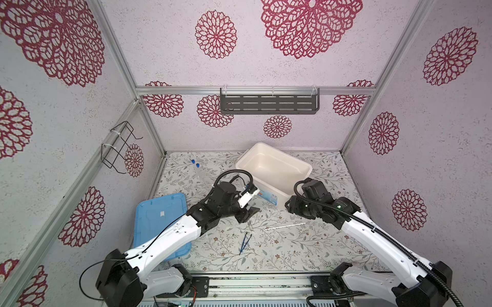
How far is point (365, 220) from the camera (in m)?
0.50
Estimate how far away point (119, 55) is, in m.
0.81
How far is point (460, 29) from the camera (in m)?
0.60
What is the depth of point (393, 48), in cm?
82.1
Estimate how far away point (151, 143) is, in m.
1.17
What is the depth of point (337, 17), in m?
0.74
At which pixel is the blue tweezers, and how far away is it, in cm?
(243, 246), 85.7 cm
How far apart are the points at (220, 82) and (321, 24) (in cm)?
48.2
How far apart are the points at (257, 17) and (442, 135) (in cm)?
79.2
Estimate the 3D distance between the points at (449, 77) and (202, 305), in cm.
117.8
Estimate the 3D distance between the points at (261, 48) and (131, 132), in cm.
68.8
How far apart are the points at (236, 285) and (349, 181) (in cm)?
81.9
